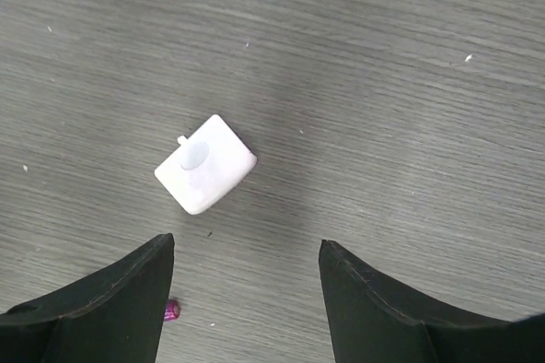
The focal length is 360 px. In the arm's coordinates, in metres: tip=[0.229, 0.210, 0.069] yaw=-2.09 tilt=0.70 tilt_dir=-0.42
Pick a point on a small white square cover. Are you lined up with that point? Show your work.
Small white square cover: at (210, 161)
Spot straight below the gripper: (255, 216)
Offset right in the picture ≈ -0.024 m
Offset up in the picture ≈ 0.031 m
Picture right, in the arm's axes = (cos(yaw), sin(yaw)) = (cos(-2.09), sin(-2.09)) = (-0.496, -0.868)
Picture up, in the arm's axes = (-sin(yaw), cos(yaw)) = (0.868, -0.496)
Move = offset right · picture right + offset up · picture up = -0.024 · (-0.496, -0.868) + 0.031 · (0.868, -0.496) = (0.039, 0.005) m
Target = tip + move = (0.229, 0.210) + (0.039, 0.005) = (0.268, 0.215) m
Length of the move = √(0.039² + 0.005²) = 0.039 m
Lined up (within 0.02 m)? 0.039 ≥ 0.02, so no
